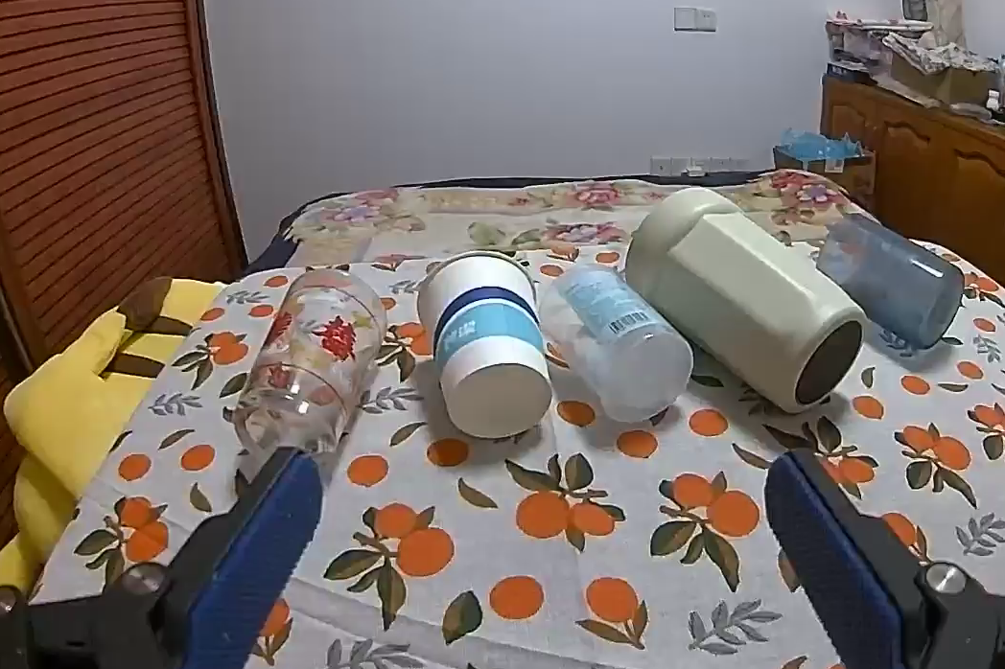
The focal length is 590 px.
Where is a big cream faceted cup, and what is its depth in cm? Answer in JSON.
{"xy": [743, 293], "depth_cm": 29.6}
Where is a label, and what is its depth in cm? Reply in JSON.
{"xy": [608, 302], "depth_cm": 30.9}
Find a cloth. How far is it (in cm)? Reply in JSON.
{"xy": [551, 614], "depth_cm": 20.0}
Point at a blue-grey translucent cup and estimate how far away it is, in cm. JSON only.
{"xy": [897, 279], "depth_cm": 34.5}
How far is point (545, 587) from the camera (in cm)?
21.2
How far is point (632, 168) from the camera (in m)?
2.31
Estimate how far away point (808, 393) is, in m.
0.29
